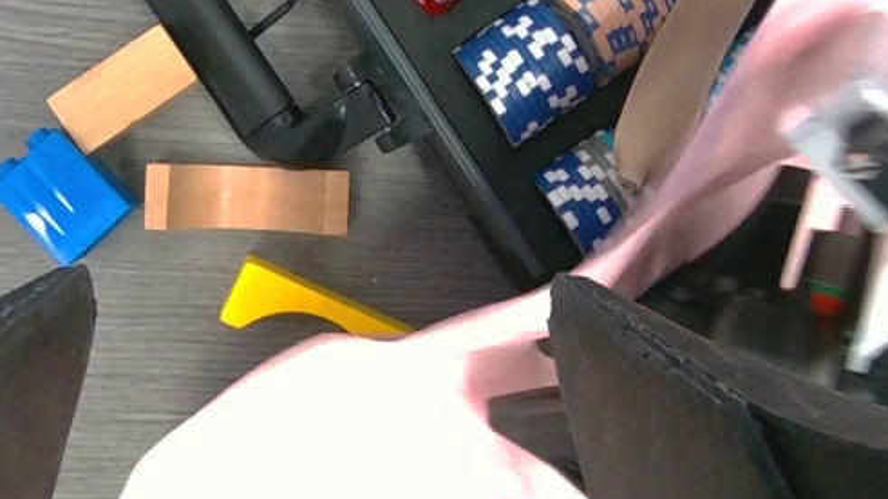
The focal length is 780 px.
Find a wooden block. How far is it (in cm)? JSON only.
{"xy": [201, 196], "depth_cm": 29.7}
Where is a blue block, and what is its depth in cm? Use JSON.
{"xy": [58, 190], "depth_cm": 27.6}
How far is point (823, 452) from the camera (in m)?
0.067
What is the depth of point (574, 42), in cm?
25.3
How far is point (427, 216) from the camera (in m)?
0.321
